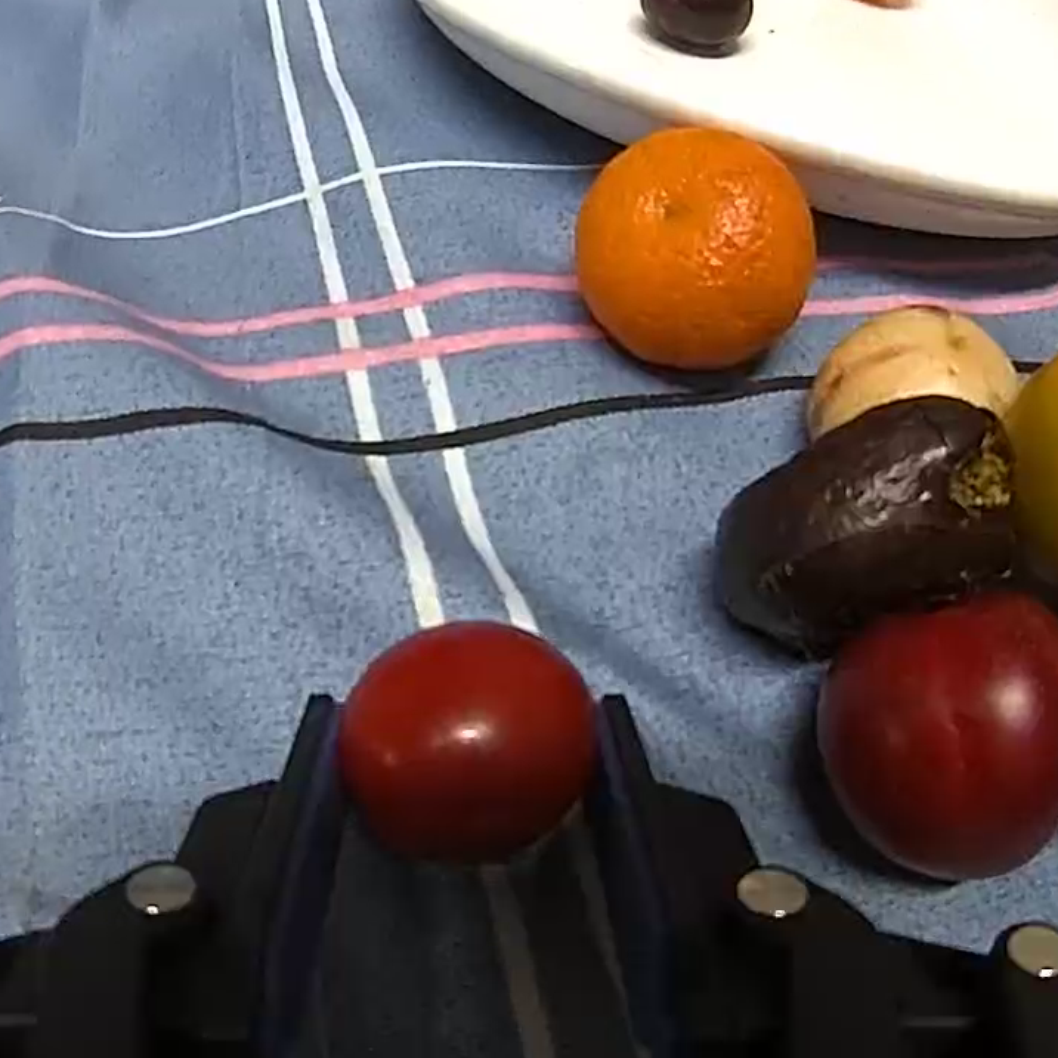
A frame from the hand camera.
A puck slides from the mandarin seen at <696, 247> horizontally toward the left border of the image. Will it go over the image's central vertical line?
Yes
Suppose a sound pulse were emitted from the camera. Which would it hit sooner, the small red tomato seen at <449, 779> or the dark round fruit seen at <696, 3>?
The small red tomato
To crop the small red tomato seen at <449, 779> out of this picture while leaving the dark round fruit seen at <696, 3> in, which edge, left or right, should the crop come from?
Left
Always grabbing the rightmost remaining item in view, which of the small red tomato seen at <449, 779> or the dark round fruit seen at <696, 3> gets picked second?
The small red tomato
